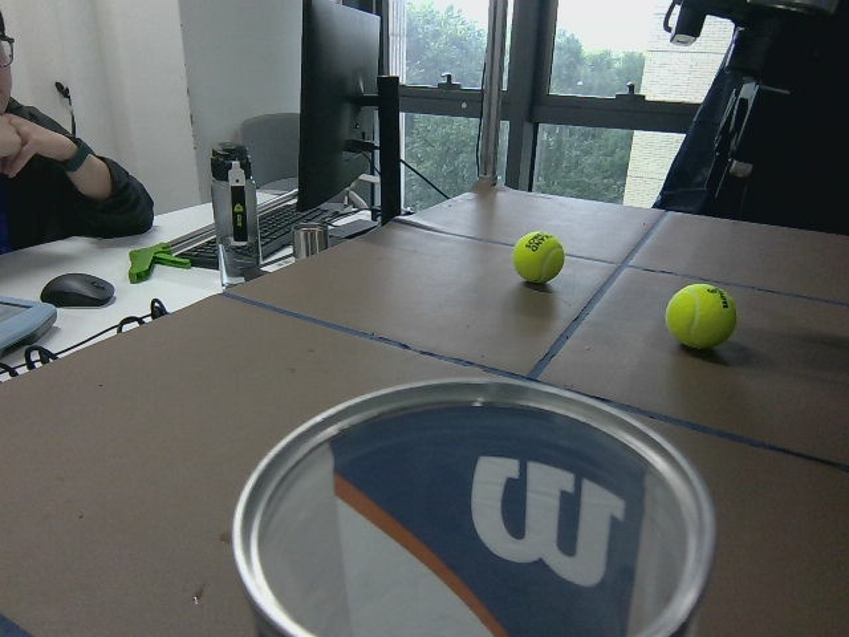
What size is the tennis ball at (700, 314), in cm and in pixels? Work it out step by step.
Physical size ≈ 6.5 cm
Opposite edges: (700, 284), (700, 348)
Size in the image = 348 − 284 = 64 px
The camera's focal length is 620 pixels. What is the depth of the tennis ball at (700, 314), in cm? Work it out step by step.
Depth = focal length × physical size / size in the image = 620 × 6.5 / 64 = 63.0 cm
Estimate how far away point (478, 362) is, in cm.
60.8
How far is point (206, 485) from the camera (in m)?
0.427
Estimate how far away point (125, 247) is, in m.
1.232
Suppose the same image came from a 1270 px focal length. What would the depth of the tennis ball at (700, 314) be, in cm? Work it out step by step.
Depth = focal length × physical size / size in the image = 1270 × 6.5 / 64 = 129.0 cm
